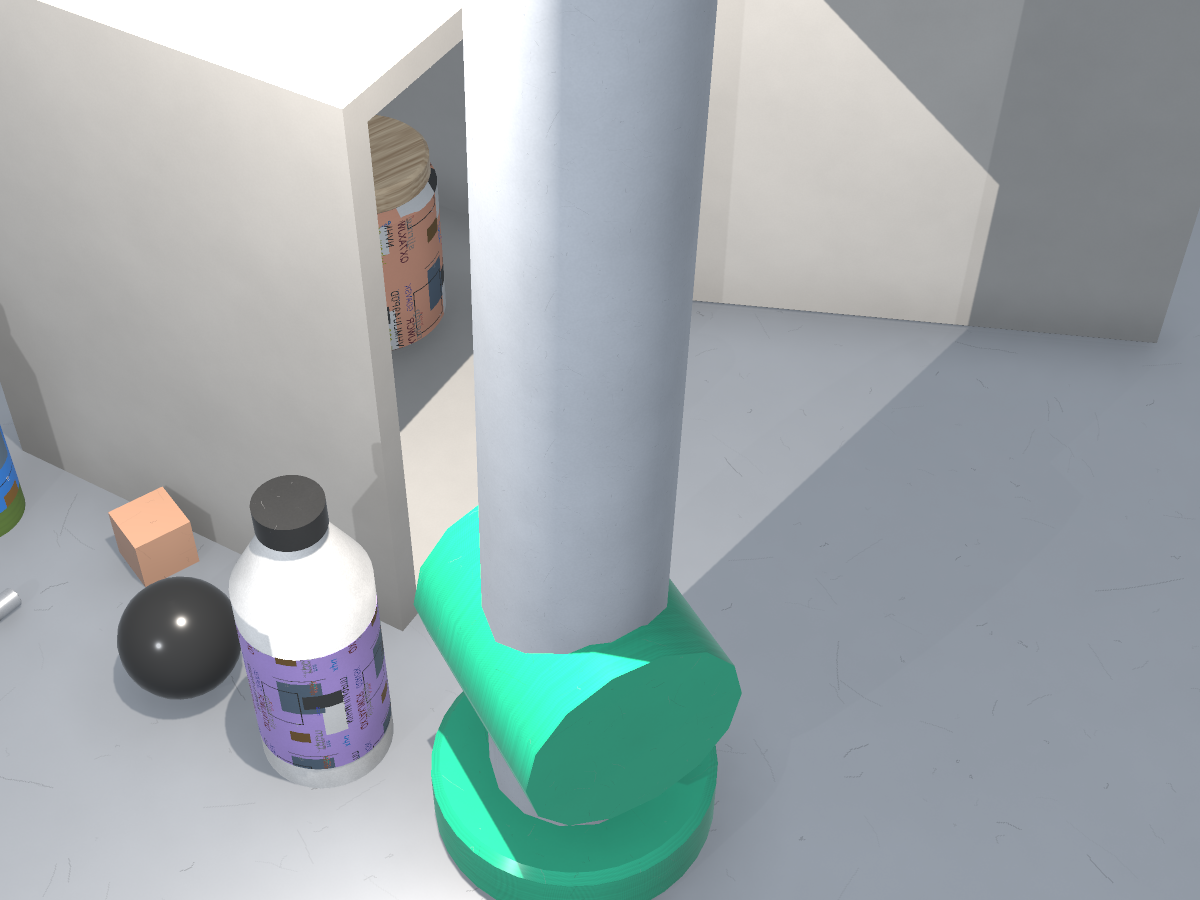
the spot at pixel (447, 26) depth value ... 0.678 metres
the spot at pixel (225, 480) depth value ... 0.844 metres
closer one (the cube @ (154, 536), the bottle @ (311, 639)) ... The bottle
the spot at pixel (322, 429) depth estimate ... 0.772 metres
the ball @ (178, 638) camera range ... 0.781 metres
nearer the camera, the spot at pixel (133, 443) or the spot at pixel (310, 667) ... The spot at pixel (310, 667)
